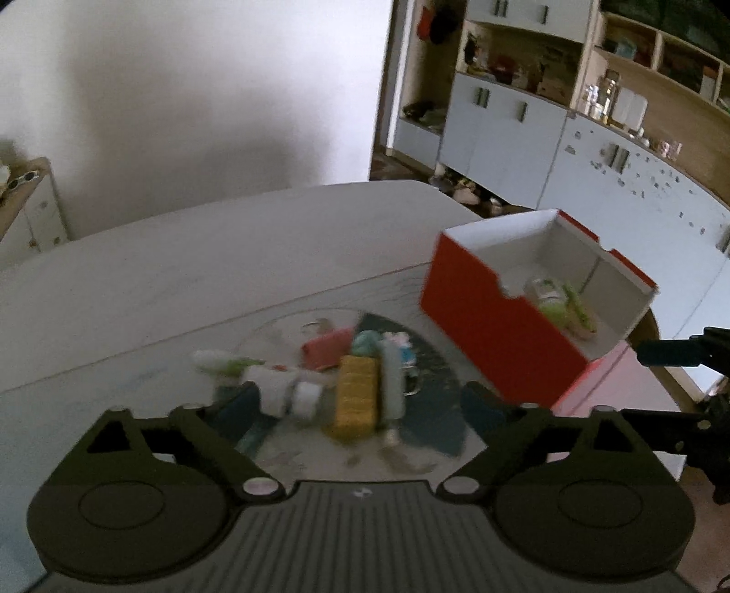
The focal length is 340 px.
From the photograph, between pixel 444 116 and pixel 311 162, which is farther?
pixel 444 116

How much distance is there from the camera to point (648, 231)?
1243 mm

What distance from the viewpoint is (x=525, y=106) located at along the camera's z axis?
1.65 meters

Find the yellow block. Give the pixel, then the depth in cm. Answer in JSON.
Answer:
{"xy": [358, 397], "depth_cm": 26.4}

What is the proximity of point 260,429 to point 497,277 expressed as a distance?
0.24 meters

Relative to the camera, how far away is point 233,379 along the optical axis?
290mm

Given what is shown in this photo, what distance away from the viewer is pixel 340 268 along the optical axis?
430mm

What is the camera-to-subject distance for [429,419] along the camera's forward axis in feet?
0.93

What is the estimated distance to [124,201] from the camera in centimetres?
87.9

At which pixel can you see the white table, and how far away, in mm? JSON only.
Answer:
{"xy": [227, 273], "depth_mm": 400}

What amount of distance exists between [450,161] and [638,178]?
1440 millimetres

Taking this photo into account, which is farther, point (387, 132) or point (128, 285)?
point (387, 132)

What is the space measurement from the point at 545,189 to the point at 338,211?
1.73 m

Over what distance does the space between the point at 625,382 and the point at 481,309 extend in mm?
245

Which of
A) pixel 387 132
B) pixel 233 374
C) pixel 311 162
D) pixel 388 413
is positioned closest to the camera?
pixel 388 413

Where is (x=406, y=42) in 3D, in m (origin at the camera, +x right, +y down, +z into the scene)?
(0.360, -2.104, 2.183)

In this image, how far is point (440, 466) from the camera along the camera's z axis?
0.25 m

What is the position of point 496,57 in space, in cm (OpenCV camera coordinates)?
(98.9, -178.4, 189.3)

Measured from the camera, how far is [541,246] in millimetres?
479
